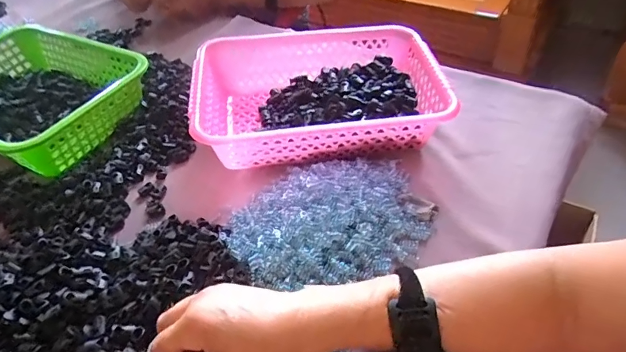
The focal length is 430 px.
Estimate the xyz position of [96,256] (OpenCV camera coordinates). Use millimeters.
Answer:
(-225, 83, 444)

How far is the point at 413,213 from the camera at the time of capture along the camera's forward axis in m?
0.471

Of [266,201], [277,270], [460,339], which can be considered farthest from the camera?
[266,201]

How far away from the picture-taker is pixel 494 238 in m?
0.450

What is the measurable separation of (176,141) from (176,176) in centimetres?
5.6

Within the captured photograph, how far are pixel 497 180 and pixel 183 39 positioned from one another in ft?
2.425

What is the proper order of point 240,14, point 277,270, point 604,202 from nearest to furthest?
point 277,270
point 240,14
point 604,202

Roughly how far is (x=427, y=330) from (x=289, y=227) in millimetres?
170

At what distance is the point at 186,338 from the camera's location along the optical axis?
31.4 centimetres

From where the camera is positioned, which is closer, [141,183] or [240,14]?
[141,183]

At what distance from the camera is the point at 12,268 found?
415 millimetres

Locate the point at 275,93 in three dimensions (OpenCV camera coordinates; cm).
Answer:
(-5.4, -12.0, 62.2)

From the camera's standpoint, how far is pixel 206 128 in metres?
0.497

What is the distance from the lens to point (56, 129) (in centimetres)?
52.2

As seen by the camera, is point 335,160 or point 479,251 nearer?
point 479,251

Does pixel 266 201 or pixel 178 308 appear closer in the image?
pixel 178 308

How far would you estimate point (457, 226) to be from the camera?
1.507 feet

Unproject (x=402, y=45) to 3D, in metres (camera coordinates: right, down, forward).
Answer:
(0.130, -0.189, 0.622)

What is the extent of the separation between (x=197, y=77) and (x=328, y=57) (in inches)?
7.96

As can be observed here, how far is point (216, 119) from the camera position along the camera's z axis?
0.540 metres

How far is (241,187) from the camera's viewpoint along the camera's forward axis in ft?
1.747

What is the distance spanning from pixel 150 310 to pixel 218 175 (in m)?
0.210

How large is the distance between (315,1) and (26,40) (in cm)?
58.3
